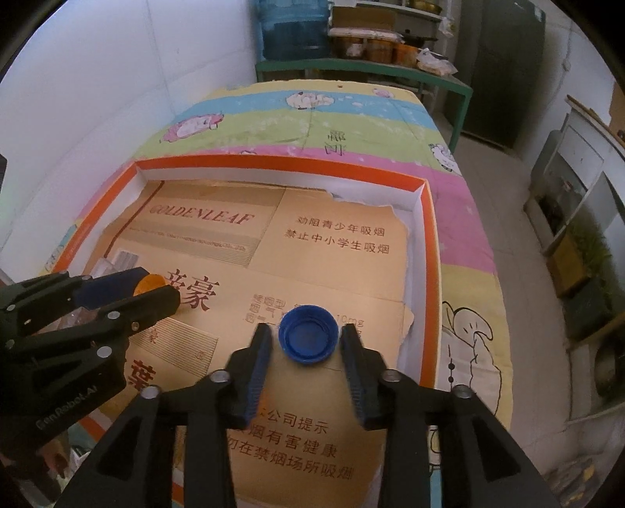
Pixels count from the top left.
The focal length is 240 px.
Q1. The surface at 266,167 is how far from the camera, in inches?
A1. Approximately 7.3 in.

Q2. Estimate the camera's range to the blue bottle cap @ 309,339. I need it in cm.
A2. Approximately 11.9 cm.

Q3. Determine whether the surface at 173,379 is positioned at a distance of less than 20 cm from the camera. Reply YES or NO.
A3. YES.

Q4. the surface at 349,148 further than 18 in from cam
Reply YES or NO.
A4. NO.

